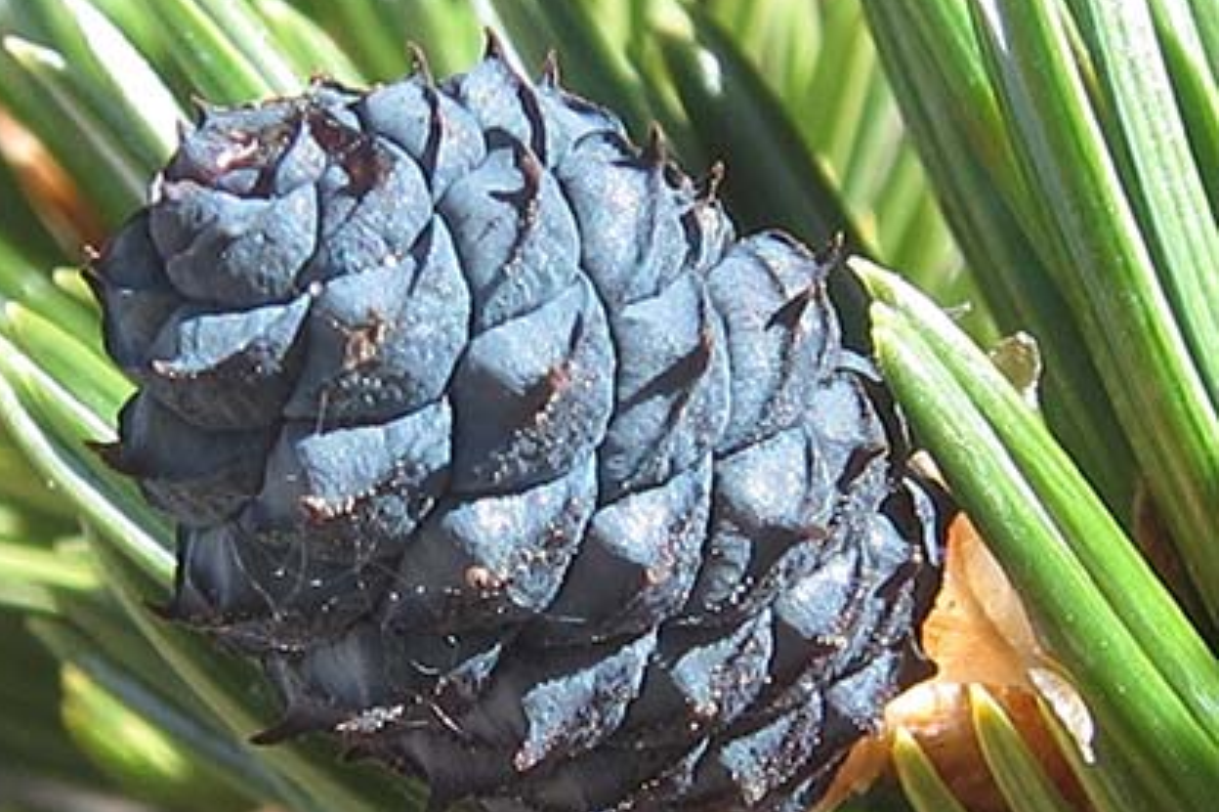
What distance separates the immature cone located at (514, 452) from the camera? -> 8.6cm
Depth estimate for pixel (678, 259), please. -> 8.9cm
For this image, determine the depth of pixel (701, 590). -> 8.9cm
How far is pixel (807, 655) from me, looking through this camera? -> 9.1cm
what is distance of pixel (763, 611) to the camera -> 9.1cm
